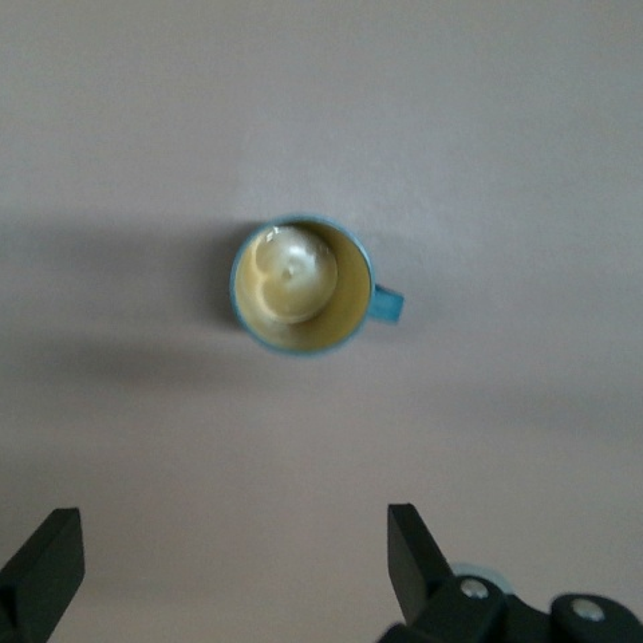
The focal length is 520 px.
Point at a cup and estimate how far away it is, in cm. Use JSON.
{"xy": [304, 291], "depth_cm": 38.2}
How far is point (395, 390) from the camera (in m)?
0.402
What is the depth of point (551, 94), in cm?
37.0
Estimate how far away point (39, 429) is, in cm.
39.9
